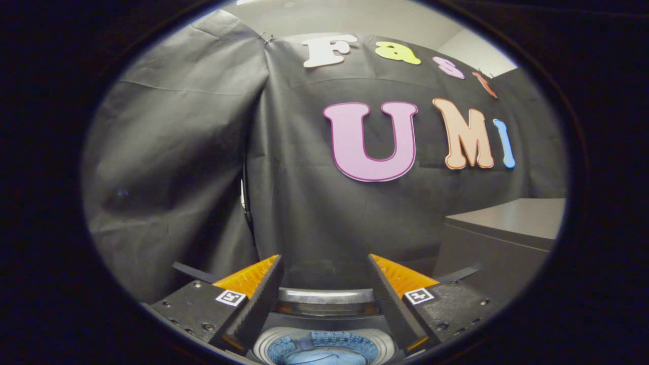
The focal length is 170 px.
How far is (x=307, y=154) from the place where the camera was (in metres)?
0.511

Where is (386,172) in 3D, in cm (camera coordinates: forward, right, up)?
(47.9, 17.4, 5.8)

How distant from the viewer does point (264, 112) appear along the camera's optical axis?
0.436 meters

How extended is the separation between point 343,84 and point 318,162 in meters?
0.335

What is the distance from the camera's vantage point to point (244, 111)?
38.4cm

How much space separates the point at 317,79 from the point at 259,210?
0.548 m

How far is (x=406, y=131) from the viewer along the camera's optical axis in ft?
1.458

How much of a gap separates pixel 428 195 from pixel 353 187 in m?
0.249

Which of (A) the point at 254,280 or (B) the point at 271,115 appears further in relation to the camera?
(B) the point at 271,115

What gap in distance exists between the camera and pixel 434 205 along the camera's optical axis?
1.511 feet

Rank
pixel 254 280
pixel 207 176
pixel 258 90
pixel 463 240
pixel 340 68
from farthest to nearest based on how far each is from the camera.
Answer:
pixel 340 68, pixel 258 90, pixel 207 176, pixel 463 240, pixel 254 280

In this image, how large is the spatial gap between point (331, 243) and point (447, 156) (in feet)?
1.631

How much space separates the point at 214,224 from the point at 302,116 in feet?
1.511

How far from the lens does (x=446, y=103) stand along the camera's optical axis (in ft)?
1.314

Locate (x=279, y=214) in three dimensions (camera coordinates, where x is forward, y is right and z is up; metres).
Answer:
(0.467, -0.144, -0.084)

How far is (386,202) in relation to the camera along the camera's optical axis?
0.487 metres

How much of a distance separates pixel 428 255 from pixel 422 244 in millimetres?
70

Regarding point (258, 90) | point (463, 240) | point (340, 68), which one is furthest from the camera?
point (340, 68)

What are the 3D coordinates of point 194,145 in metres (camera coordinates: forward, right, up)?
(0.265, -0.298, 0.110)

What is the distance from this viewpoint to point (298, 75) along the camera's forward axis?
0.484 metres

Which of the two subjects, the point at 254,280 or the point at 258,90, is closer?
the point at 254,280

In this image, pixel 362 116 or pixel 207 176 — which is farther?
pixel 362 116

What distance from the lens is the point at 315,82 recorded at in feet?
1.580
